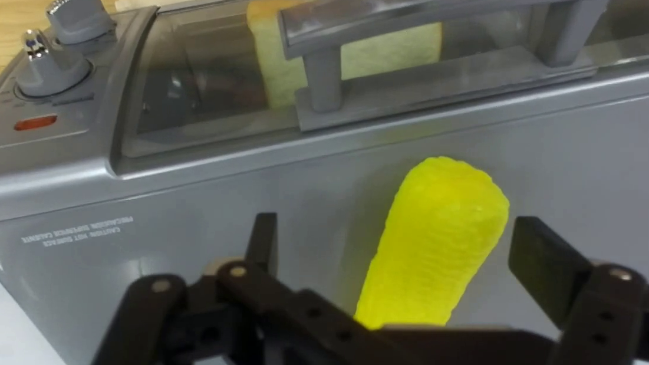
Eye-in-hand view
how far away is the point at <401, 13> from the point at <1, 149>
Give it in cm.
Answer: ~18.2 cm
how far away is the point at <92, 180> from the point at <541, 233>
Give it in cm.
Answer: ~17.6 cm
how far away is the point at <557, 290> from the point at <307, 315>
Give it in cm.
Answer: ~8.6 cm
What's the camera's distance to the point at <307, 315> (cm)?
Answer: ~9.0 cm
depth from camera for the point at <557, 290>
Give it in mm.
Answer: ~133 mm
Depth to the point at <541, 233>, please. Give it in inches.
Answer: ~5.6 in
